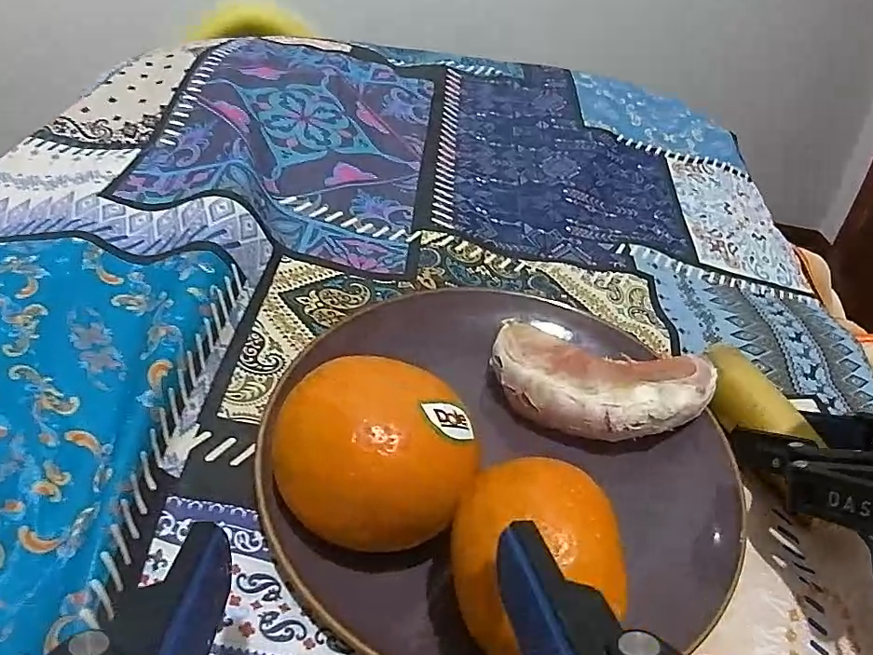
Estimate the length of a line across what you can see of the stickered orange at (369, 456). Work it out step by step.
True span ≈ 6.2 cm
Endpoints: (325, 542), (416, 366)
Span in pixels = √((416 − 325)² + (542 − 366)²) = 198 px
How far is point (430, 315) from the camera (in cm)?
26.3
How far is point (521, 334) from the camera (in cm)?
24.9
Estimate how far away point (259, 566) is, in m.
0.18
